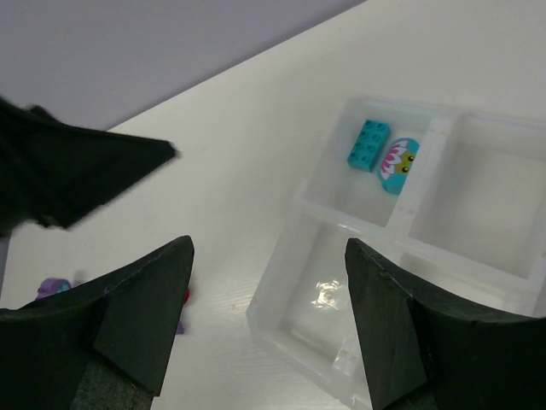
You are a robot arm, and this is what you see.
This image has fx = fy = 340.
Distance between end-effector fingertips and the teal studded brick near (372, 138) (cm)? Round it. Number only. 31
